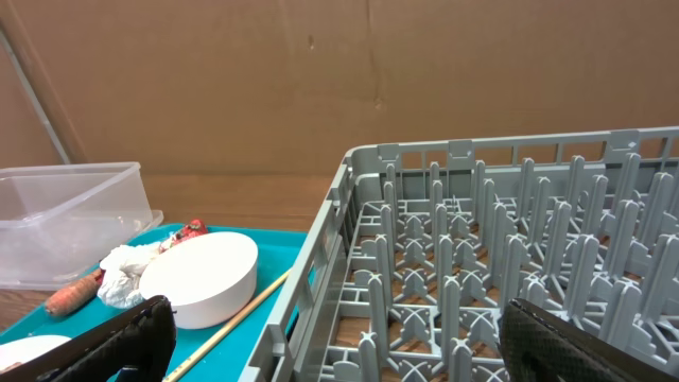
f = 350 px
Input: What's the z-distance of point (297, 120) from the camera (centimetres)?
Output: 64.3 centimetres
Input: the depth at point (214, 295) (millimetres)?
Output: 314 millimetres
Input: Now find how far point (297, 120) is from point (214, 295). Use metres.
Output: 0.401 metres
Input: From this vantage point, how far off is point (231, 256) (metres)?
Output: 0.368 metres
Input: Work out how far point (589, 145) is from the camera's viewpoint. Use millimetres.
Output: 437 millimetres
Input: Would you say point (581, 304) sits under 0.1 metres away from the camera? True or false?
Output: False
